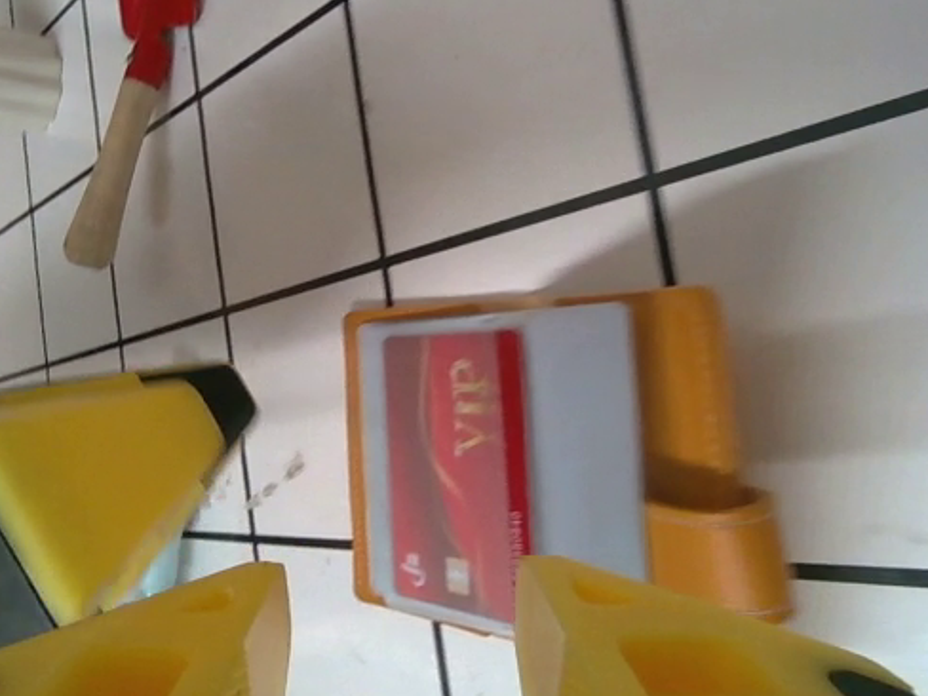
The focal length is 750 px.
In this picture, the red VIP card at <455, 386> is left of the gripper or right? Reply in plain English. For the red VIP card at <455, 386>, it's right.
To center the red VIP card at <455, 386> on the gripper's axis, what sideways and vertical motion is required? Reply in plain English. Shift 1.9 centimetres to the right and 4.9 centimetres down.
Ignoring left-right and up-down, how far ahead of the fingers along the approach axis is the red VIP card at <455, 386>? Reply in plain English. 12.9 centimetres ahead.
